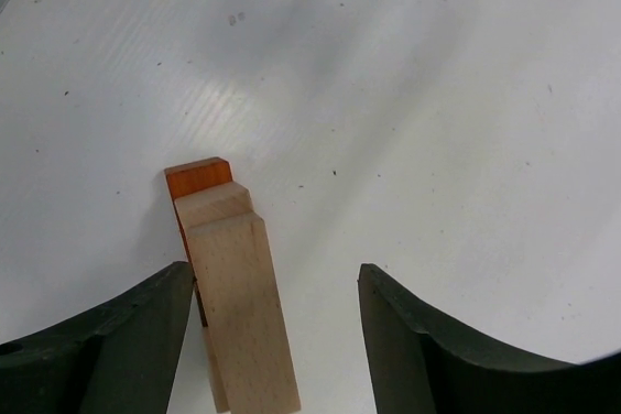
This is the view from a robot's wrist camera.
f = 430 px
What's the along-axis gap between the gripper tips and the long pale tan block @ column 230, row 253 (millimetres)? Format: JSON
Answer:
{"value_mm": 13}
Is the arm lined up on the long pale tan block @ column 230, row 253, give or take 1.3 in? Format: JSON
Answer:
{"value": true}
